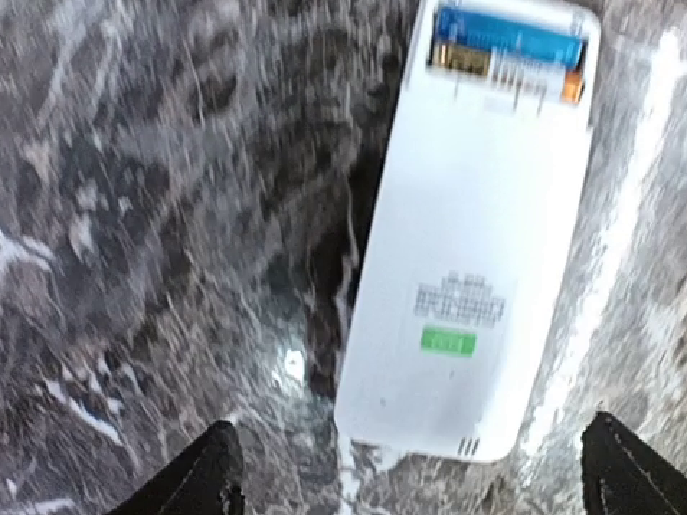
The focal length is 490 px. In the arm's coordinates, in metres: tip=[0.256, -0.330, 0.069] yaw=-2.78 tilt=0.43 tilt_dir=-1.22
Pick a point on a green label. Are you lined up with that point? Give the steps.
Green label: pixel (445, 341)
Spot straight below the gripper: (413, 381)
Error right in the picture: about 0.009 m
Error up in the picture: about 0.012 m
Picture right, in the arm's axes = (cos(yaw), sin(yaw)) = (cos(-2.78), sin(-2.78)) = (-0.935, -0.354)
Picture up, in the arm's axes = (-sin(yaw), cos(yaw)) = (0.354, -0.935)
Move = error right * picture right + error up * picture up = 0.009 * (-0.935, -0.354) + 0.012 * (0.354, -0.935) = (-0.004, -0.014) m
Target = tip + move = (0.256, -0.330) + (-0.004, -0.014) = (0.252, -0.344) m
Distance to move = sqrt((-0.004)^2 + (-0.014)^2) = 0.015 m
Lined up (within 0.02 m)? 0.015 < 0.02, so yes
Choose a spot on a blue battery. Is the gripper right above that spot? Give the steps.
Blue battery: pixel (480, 32)
Spot straight below the gripper: (413, 381)
Error right in the picture: about 0.021 m
Error up in the picture: about 0.097 m
Picture right, in the arm's axes = (cos(yaw), sin(yaw)) = (cos(-2.78), sin(-2.78)) = (-0.935, -0.354)
Picture up, in the arm's axes = (-sin(yaw), cos(yaw)) = (0.354, -0.935)
Move = error right * picture right + error up * picture up = 0.021 * (-0.935, -0.354) + 0.097 * (0.354, -0.935) = (0.015, -0.098) m
Target = tip + move = (0.256, -0.330) + (0.015, -0.098) = (0.271, -0.428) m
Distance to move = sqrt(0.015^2 + (-0.098)^2) = 0.099 m
Lined up (within 0.02 m)? 0.099 >= 0.02, so no
